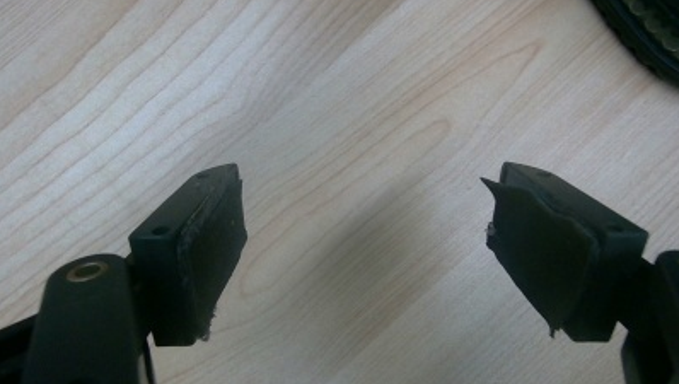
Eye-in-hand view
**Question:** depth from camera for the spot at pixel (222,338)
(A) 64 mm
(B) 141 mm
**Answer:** B

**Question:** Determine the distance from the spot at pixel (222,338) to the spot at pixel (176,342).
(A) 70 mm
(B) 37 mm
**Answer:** A

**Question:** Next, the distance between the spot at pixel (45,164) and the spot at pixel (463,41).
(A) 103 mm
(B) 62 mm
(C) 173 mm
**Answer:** C

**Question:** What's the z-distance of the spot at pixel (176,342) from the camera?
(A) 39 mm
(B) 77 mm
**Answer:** B

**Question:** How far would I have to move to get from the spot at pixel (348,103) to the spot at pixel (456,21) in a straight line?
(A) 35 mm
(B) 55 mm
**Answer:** B

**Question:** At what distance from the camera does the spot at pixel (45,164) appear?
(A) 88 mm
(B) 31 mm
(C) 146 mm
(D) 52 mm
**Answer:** C

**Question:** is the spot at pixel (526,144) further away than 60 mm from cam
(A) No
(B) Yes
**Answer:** B

